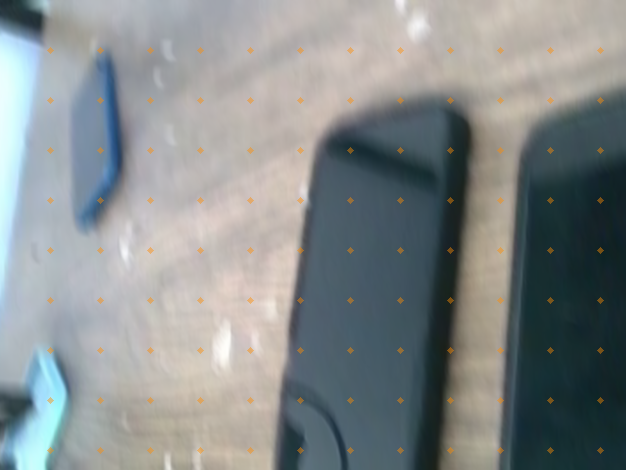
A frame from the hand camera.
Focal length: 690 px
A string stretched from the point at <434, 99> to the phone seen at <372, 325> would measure eight centimetres.
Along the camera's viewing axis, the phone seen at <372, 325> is twenty-three centimetres out.
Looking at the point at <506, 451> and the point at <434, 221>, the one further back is the point at <434, 221>.
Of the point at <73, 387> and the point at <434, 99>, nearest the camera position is the point at <434, 99>.
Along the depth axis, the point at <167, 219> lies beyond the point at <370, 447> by twenty centimetres.
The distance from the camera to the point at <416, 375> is twenty-one centimetres.
